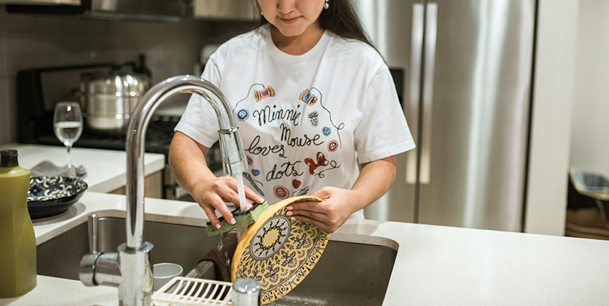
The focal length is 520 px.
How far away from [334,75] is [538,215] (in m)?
1.56

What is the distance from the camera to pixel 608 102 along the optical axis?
317 cm

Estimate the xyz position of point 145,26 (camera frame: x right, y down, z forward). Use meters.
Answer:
(-0.82, -0.65, 2.68)

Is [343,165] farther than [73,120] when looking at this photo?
No

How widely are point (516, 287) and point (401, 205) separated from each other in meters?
1.55

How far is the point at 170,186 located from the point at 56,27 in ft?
2.72

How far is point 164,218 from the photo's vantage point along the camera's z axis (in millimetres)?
1157

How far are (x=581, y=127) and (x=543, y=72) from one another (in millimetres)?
1275

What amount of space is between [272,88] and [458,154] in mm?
1355

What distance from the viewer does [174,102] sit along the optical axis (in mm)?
3006

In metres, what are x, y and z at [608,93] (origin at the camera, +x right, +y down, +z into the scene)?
(1.85, -0.36, 3.15)

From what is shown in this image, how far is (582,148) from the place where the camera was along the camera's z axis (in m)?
3.24

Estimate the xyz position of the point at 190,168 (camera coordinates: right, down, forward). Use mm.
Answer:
(-225, 31, 1028)

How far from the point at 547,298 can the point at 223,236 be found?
2.02 ft

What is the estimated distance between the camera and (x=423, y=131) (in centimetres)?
231

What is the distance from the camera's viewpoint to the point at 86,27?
2258mm

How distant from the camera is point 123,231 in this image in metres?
1.18

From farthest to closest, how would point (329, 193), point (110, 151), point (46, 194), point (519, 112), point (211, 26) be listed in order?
point (211, 26)
point (519, 112)
point (110, 151)
point (46, 194)
point (329, 193)

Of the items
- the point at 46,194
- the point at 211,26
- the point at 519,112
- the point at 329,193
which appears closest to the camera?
the point at 329,193

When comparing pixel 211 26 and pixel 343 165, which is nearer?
pixel 343 165

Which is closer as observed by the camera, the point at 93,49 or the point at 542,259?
the point at 542,259

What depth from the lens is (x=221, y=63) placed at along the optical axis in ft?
3.98

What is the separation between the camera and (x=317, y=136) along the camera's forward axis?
3.86ft
